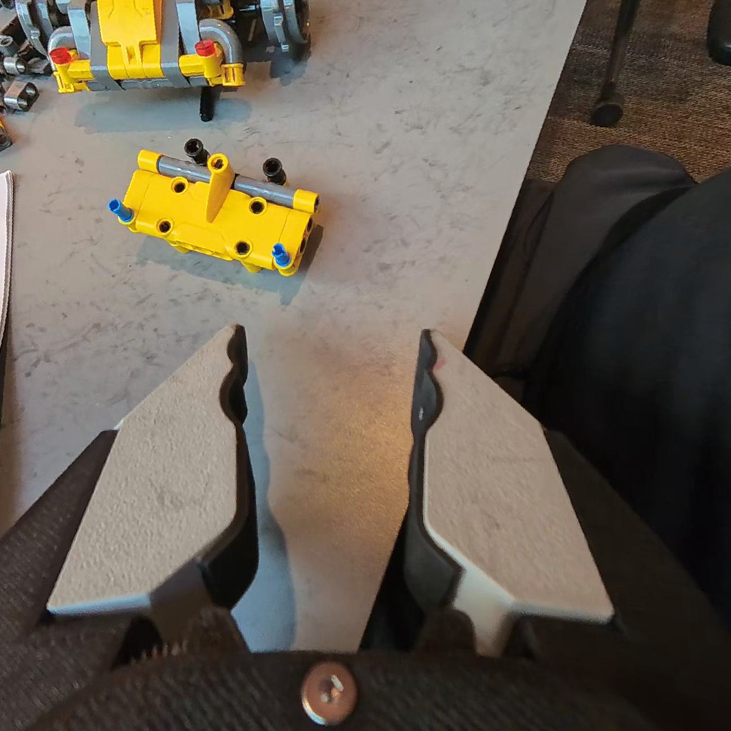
distance camera to the surface at x=18, y=440 - 6 inches.
lens-to-surface at x=353, y=277 distance - 7 inches.
the surface at x=498, y=315 minus the surface at x=155, y=70 depth - 3 inches.
farther from camera (the surface at x=502, y=219 vs the surface at x=539, y=612) - The surface at x=502, y=219.
the surface at x=525, y=72 depth estimate - 8 inches.
direct distance the surface at x=155, y=70–the surface at x=525, y=72 - 6 inches.
